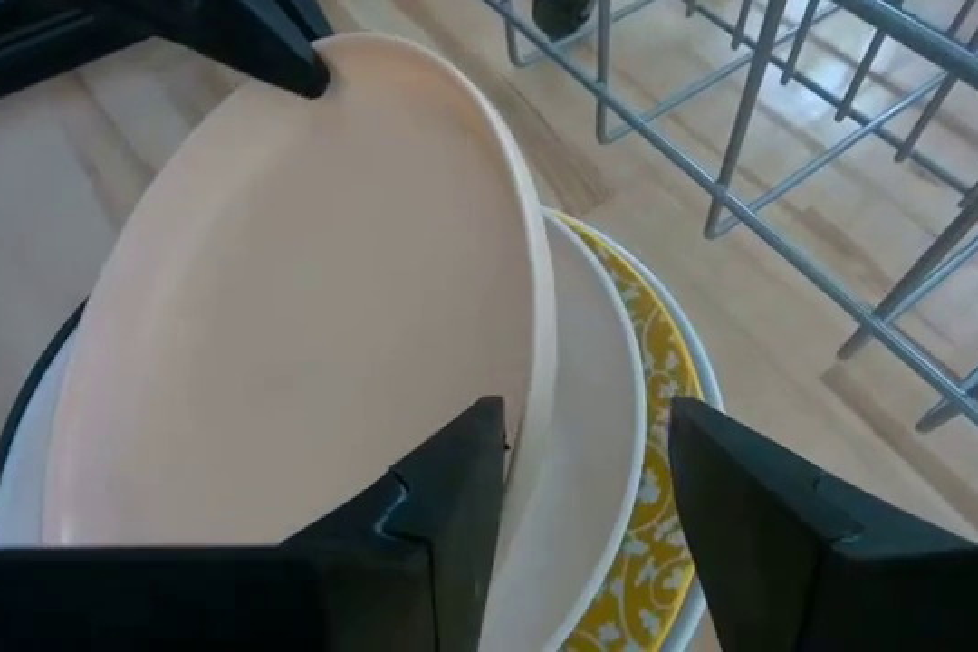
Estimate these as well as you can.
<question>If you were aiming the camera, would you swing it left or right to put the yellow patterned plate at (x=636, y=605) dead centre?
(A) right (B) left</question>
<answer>A</answer>
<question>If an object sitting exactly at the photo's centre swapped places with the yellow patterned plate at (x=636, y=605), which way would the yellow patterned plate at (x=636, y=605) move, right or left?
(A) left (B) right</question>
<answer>A</answer>
